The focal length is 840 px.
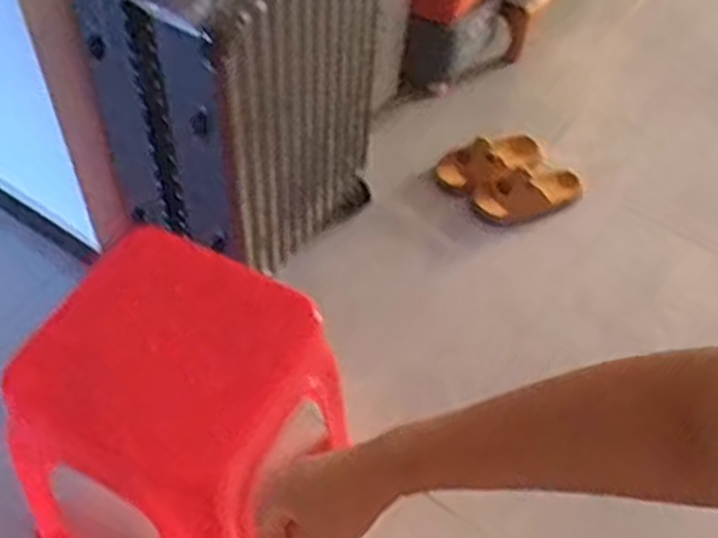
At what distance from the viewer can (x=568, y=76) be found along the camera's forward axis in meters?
1.75

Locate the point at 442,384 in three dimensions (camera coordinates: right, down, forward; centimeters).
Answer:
(18.6, 25.7, 186.6)

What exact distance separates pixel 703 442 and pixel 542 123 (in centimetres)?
146.1

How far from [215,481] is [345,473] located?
0.49m

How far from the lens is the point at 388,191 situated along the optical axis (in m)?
1.83

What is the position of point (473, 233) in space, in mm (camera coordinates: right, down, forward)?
(239, -75, 1753)

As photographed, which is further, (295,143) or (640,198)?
(640,198)

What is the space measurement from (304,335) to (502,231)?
0.80m

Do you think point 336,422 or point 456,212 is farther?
point 456,212

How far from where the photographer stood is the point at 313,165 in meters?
1.48

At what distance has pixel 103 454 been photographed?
0.92 metres

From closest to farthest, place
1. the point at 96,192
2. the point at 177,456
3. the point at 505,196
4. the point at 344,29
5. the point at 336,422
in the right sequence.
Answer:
the point at 177,456 < the point at 336,422 < the point at 344,29 < the point at 96,192 < the point at 505,196

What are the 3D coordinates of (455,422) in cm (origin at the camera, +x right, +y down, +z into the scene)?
(5.3, 8.5, 46.8)

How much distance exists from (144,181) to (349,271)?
62.4 centimetres

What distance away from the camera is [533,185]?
5.664ft

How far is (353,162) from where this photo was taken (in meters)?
1.64

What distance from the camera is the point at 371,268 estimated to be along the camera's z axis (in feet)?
6.13

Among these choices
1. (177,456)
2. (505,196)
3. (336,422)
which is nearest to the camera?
(177,456)

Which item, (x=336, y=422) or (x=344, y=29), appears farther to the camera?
(x=344, y=29)

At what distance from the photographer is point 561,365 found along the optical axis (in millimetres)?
1743

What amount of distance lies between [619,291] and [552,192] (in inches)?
9.74

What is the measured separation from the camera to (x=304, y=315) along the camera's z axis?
1.03 meters

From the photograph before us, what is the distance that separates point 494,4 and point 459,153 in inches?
12.84
